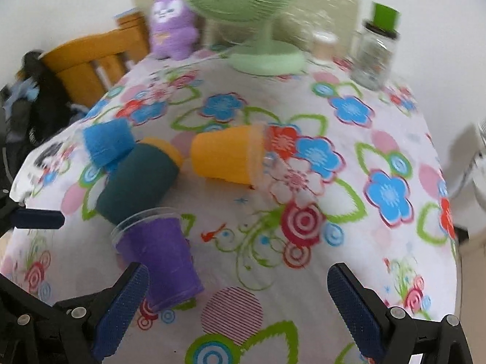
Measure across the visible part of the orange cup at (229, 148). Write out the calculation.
True size ≈ 6.1 cm
Edge pixels: (224, 181), (234, 126)
Size in pixels = √((234 − 224)² + (181 − 126)²) = 56 px
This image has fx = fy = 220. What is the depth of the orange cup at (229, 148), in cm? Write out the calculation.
Depth = focal length × true size / size in pixels = 220 × 6.1 / 56 = 24.0 cm
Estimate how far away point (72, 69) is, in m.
0.609
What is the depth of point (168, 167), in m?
0.245
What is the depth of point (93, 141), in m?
0.261
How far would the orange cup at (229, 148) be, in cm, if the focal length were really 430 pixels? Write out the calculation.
Depth = focal length × true size / size in pixels = 430 × 6.1 / 56 = 46.8 cm
